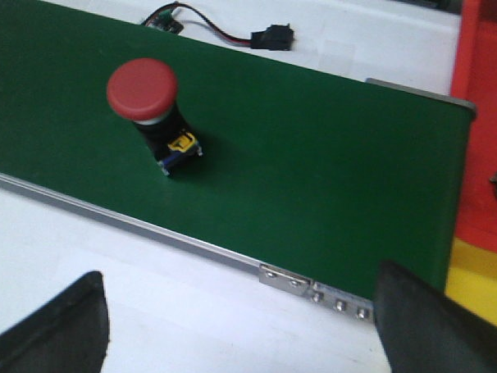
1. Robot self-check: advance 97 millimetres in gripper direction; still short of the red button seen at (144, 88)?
Yes.
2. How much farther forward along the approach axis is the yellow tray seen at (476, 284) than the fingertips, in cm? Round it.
About 16 centimetres, forward only.
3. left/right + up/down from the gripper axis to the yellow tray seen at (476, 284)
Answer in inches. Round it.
Move the gripper 7 inches right and 4 inches down.
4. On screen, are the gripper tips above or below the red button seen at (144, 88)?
The gripper tips appear below the red button seen at (144, 88) in the image.
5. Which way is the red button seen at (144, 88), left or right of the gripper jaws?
Should be left.
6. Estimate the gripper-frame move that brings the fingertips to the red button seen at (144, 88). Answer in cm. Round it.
In gripper coordinates, the offset from the fingertips to the red button seen at (144, 88) is 5 centimetres left, 4 centimetres up and 12 centimetres forward.
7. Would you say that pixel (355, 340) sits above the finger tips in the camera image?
No.
